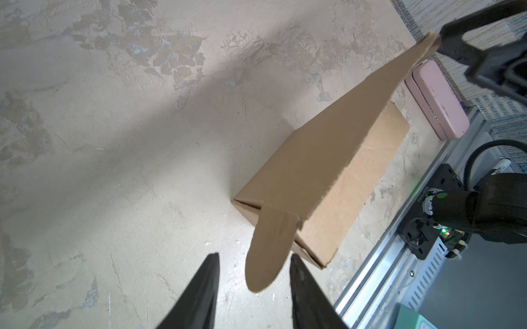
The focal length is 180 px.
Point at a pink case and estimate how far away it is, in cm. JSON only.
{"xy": [436, 99], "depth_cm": 37.8}
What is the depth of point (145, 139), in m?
0.246
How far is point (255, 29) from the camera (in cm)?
31.9
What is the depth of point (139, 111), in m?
0.249
